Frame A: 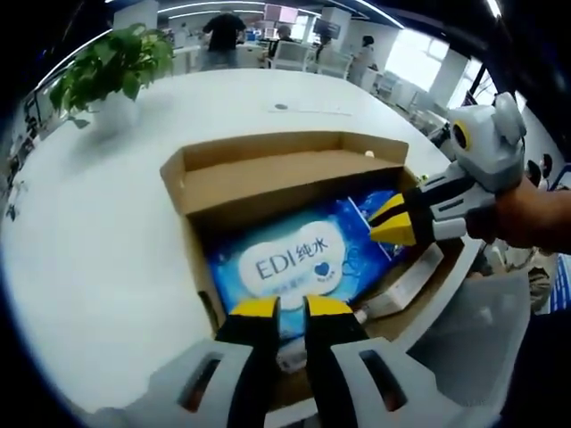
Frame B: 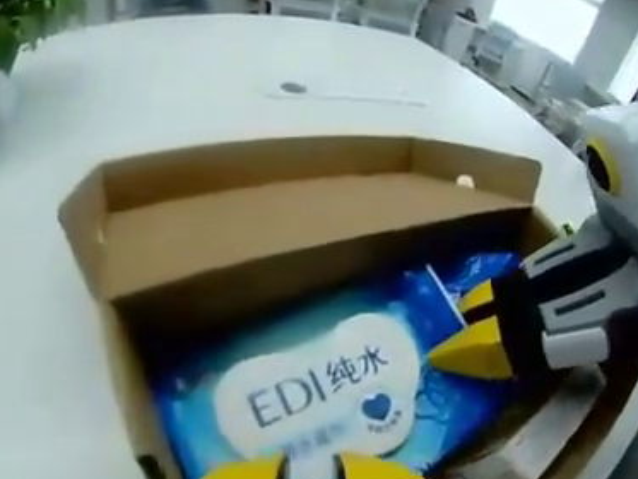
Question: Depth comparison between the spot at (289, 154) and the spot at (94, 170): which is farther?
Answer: The spot at (289, 154), I'd say.

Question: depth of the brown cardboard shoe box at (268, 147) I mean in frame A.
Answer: 29.5 cm, roughly.

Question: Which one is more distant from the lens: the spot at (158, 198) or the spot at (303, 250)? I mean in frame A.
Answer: Looks like the spot at (158, 198).

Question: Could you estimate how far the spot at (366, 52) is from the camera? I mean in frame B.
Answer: Looks like 78.6 cm.

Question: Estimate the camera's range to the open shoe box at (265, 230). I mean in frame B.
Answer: Approximately 18.7 cm.

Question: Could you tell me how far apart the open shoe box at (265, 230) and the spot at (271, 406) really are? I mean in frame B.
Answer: About 8.9 cm.

